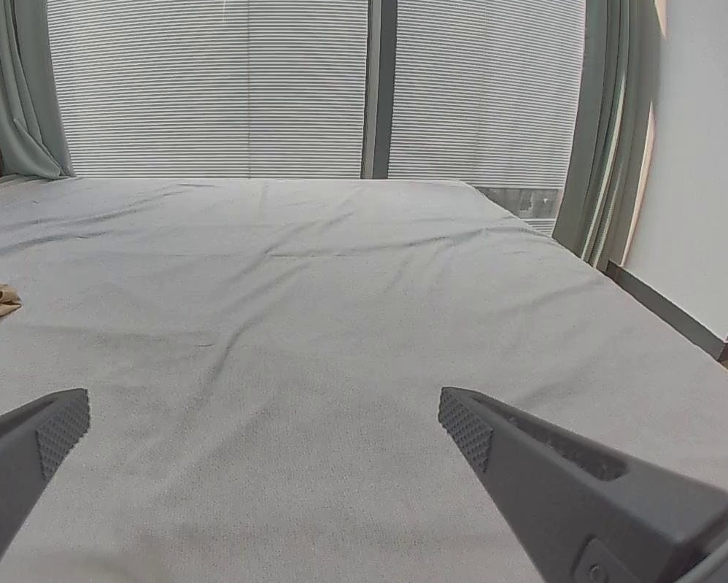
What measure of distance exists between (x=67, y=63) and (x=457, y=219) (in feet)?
5.28

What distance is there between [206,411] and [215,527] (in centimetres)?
14.6

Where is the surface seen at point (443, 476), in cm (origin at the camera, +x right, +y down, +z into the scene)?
(8.8, 19.3, 39.7)

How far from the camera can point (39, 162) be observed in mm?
1044

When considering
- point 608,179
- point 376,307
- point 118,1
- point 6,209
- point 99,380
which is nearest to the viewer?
point 99,380

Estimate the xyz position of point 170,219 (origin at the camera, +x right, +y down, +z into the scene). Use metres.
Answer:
(-0.514, -0.182, 0.909)

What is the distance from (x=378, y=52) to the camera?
125.3 cm

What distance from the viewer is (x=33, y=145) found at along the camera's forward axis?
1.00 metres

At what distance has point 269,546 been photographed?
308mm

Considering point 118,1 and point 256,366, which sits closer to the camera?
point 256,366

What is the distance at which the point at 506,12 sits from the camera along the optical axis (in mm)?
1304

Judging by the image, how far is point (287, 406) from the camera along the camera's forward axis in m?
0.45

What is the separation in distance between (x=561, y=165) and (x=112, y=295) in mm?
1882

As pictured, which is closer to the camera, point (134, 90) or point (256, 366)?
point (256, 366)

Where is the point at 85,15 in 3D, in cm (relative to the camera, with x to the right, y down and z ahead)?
(-106.3, -106.6, 95.1)

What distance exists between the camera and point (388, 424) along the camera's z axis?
452mm

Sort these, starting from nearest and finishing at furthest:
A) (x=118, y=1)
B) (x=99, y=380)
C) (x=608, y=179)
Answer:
1. (x=99, y=380)
2. (x=118, y=1)
3. (x=608, y=179)

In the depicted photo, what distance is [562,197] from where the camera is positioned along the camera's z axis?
5.472 feet

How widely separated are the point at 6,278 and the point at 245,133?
1090 mm

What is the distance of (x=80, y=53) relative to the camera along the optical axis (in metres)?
1.02

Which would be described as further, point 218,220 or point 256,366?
point 218,220

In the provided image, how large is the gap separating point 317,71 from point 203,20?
51.2cm

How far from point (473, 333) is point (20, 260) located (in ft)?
2.97
